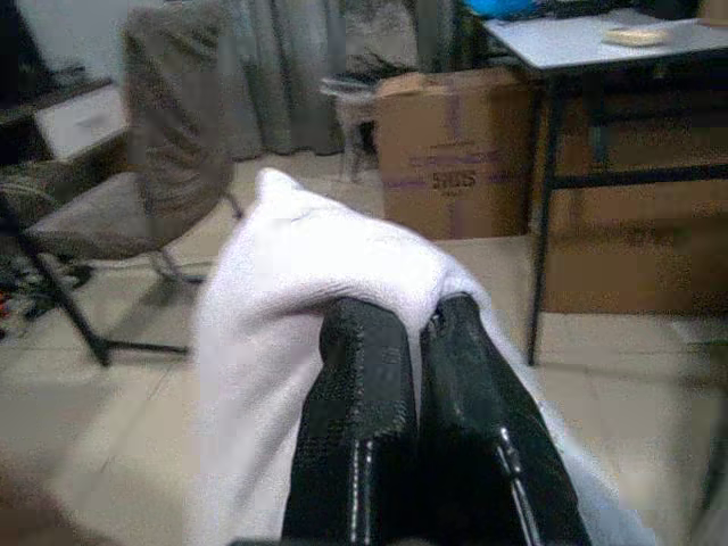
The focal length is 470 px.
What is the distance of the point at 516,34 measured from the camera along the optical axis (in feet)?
3.298

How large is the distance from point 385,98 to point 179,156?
61.7cm

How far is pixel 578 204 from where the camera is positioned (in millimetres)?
1020

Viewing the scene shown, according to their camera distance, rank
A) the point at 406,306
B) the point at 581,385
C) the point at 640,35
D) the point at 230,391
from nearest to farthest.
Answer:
the point at 406,306, the point at 230,391, the point at 640,35, the point at 581,385

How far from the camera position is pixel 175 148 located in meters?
1.009

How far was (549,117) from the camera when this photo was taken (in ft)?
2.691

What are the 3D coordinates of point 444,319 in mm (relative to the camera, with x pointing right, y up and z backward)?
(13, -8, -80)

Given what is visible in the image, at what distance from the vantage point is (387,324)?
7.6 cm

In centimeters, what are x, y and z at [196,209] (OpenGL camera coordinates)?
(-41.7, 15.0, -112.7)

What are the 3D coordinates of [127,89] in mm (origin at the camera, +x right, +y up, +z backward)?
(-467, 356, -899)

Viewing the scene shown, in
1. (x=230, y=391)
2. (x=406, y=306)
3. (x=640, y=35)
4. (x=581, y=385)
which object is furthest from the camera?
(x=581, y=385)

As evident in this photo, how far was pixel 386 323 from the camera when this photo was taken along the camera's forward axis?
7.6 cm

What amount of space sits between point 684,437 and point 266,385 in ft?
3.490

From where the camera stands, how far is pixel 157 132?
3.154ft

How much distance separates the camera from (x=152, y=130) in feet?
3.122

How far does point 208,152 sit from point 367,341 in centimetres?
114.6

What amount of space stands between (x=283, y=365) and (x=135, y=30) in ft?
3.182

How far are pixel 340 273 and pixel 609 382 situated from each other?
1087 millimetres

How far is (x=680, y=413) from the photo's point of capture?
36.73 inches

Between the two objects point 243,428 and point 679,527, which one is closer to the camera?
point 243,428

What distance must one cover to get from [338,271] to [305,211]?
37 mm

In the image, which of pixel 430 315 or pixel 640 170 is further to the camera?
pixel 640 170

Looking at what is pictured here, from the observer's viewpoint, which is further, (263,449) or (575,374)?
(575,374)
